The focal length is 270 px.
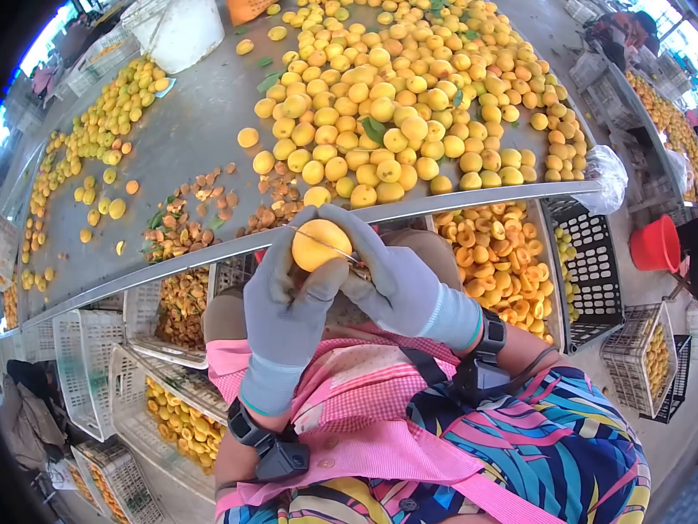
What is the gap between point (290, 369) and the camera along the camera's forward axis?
20.2 centimetres

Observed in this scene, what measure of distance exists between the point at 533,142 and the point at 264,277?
26.39 inches

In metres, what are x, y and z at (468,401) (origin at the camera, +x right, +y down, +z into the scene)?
(0.120, 0.143, 0.228)

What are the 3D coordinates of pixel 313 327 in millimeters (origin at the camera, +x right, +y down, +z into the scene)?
(-28, 51, 205)

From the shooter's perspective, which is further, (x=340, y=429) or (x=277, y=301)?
(x=340, y=429)

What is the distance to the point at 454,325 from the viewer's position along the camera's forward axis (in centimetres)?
23.4

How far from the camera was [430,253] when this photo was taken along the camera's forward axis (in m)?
0.40

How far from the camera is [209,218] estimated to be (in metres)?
0.48

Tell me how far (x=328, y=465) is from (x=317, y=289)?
155mm

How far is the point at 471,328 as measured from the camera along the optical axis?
23.6 centimetres

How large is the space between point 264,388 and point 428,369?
0.727 feet

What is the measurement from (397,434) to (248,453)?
150 mm

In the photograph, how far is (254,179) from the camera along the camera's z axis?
48.2 cm

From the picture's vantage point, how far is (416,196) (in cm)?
49.7

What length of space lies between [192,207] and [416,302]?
0.48 metres

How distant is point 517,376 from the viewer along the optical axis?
246mm

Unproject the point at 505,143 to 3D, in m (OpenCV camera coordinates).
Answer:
(0.338, -0.268, 0.479)

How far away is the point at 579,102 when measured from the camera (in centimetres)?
112.3

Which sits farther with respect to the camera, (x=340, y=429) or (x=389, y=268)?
(x=340, y=429)

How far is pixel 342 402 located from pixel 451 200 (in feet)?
1.29
